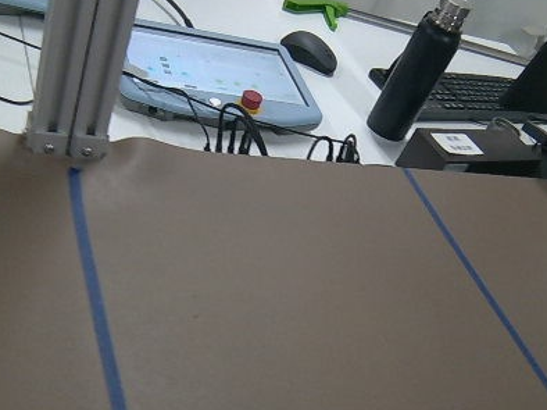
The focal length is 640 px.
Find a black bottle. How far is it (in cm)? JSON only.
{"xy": [435, 39], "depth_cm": 94.1}
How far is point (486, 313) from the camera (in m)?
0.644
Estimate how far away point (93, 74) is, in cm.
52.7
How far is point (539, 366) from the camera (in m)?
0.617
